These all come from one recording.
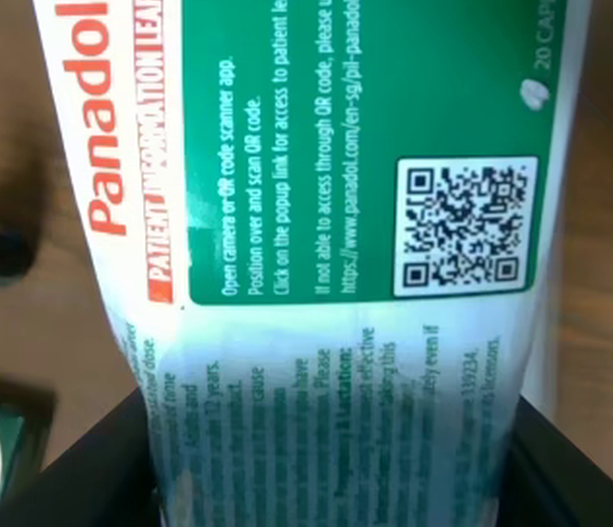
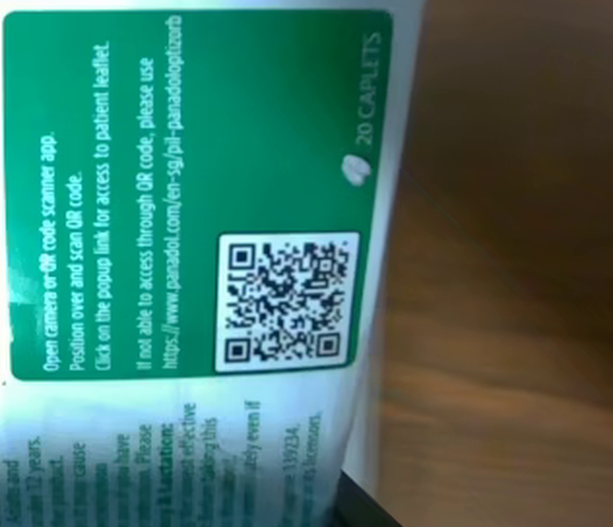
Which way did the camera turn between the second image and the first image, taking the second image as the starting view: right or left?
left

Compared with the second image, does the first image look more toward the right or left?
left

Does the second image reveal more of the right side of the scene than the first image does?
yes

